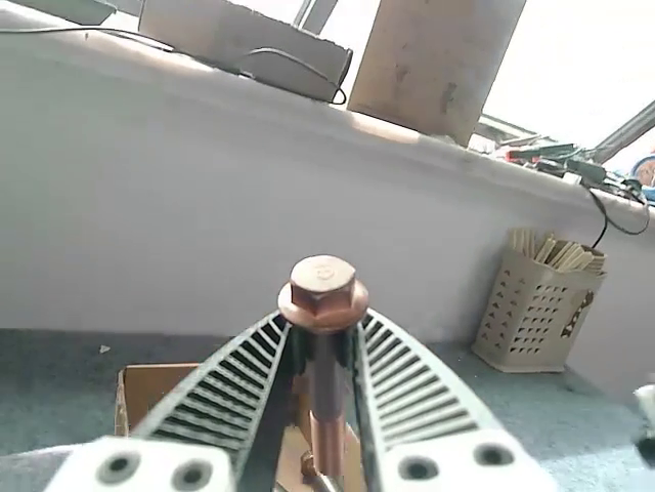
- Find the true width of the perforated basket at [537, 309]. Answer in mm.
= 138
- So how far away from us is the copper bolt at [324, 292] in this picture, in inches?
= 4.4
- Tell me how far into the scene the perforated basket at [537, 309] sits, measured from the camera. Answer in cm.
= 61.2
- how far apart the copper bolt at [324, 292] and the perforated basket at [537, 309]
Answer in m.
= 0.577
